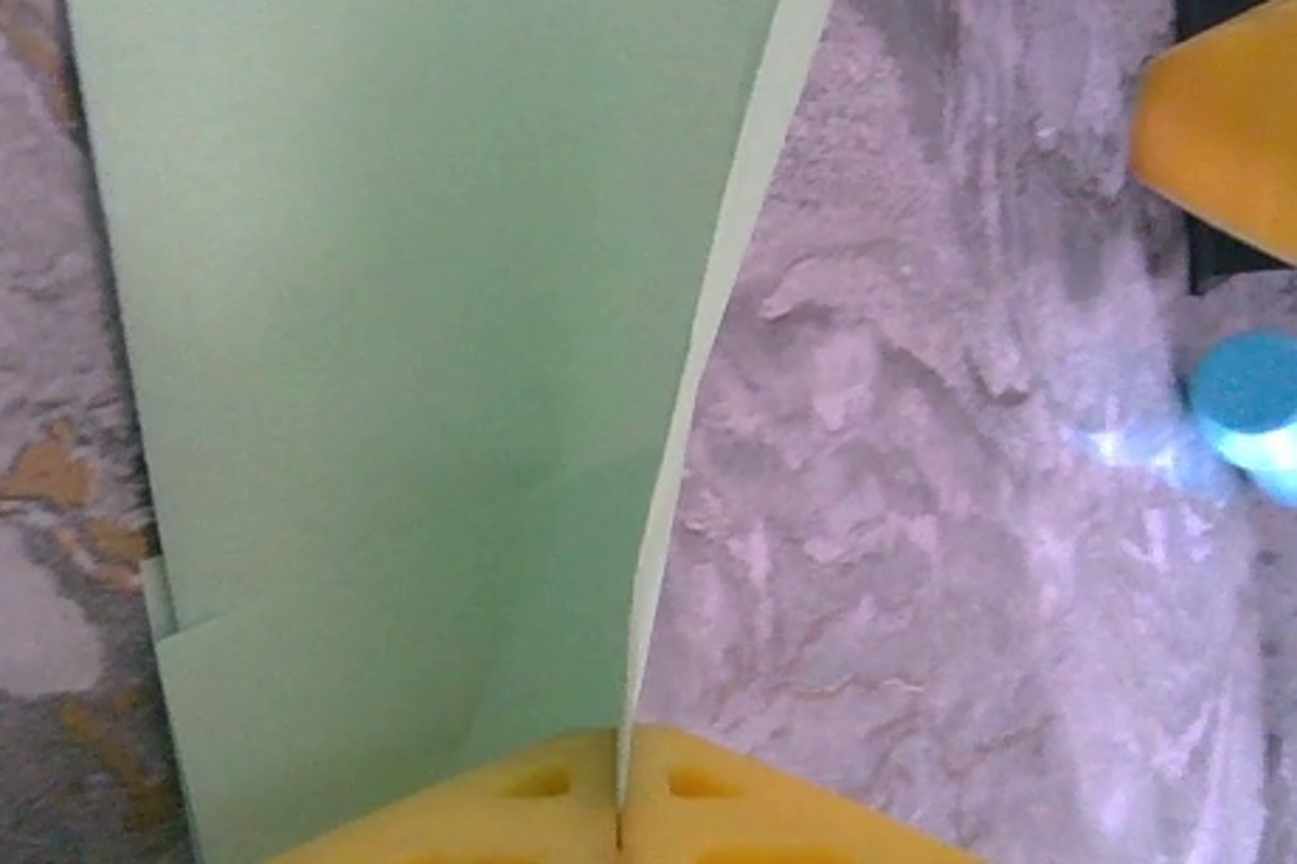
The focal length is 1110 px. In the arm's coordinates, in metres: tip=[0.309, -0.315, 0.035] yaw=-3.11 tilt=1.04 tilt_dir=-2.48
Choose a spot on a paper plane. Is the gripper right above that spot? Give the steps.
Paper plane: pixel (386, 263)
Going straight down, the gripper lands at: (481, 763)
Gap right in the picture ≈ -0.013 m
Gap up in the picture ≈ 0.045 m
Picture right, in the arm's axes = (cos(yaw), sin(yaw)) = (cos(-3.11), sin(-3.11)) = (-1.000, -0.032)
Picture up, in the arm's axes = (-sin(yaw), cos(yaw)) = (0.032, -1.000)
Move = gap right × picture right + gap up × picture up = -0.013 × (-1.000, -0.032) + 0.045 × (0.032, -1.000) = (0.014, -0.045) m
New position = tip + move = (0.309, -0.315) + (0.014, -0.045) = (0.323, -0.360) m
Distance to move = √(0.014² + (-0.045)²) = 0.047 m
Lined up (within 0.02 m)? 0.047 ≥ 0.02, so no
